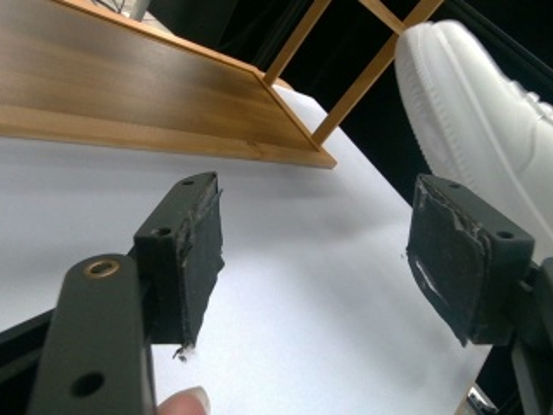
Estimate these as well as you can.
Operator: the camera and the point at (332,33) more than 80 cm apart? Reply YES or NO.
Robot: YES
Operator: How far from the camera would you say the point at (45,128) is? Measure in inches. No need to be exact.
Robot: 10 in
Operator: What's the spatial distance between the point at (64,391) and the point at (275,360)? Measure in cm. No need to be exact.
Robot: 20 cm
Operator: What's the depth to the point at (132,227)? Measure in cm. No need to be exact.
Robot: 24 cm
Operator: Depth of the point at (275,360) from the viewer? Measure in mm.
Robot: 234 mm
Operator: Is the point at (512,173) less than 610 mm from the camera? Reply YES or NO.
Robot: YES
